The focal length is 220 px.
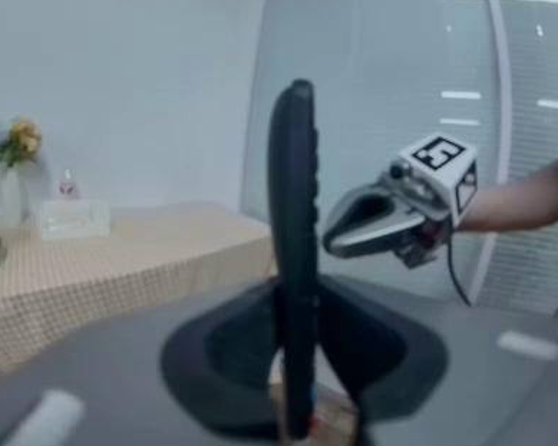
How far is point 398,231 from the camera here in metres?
0.193

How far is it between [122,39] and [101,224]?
840mm

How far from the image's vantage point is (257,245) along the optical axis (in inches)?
34.87

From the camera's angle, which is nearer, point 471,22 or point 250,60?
point 471,22

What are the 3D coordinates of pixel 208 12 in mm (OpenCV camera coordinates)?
(-446, -1181, 849)

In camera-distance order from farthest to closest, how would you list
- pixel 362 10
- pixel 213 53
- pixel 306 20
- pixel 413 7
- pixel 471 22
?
pixel 213 53
pixel 306 20
pixel 362 10
pixel 413 7
pixel 471 22

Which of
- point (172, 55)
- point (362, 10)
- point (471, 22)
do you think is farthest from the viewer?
point (172, 55)

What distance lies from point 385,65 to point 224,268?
0.952 metres

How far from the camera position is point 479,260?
0.554 metres

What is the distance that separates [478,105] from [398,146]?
311 millimetres

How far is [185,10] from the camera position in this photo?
0.768 m

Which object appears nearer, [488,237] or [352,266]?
[488,237]

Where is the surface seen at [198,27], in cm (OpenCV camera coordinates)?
(-48.4, -105.3, 86.2)

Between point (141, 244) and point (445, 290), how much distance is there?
3.410 feet

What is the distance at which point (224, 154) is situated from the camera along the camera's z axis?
1.179 metres

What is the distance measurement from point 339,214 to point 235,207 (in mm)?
1015

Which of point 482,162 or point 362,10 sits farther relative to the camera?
point 362,10

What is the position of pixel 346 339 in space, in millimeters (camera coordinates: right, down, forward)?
(26, 48, 84)

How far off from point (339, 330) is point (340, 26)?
103.6cm

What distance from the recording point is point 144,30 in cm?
69.7

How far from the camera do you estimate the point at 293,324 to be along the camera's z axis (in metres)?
0.102

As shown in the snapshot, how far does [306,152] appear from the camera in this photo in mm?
84

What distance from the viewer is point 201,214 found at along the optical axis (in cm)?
106.4
